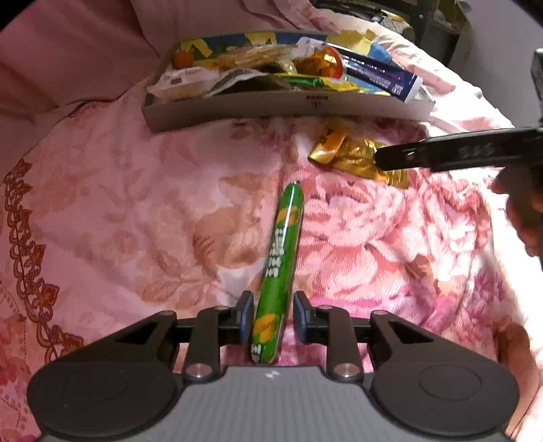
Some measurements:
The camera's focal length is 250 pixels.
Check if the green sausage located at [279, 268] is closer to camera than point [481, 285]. yes
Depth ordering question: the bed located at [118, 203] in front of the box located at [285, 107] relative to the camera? yes
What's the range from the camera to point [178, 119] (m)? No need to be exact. 0.23
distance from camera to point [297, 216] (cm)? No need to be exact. 18
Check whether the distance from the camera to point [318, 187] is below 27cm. yes
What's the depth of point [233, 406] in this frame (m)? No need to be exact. 0.05
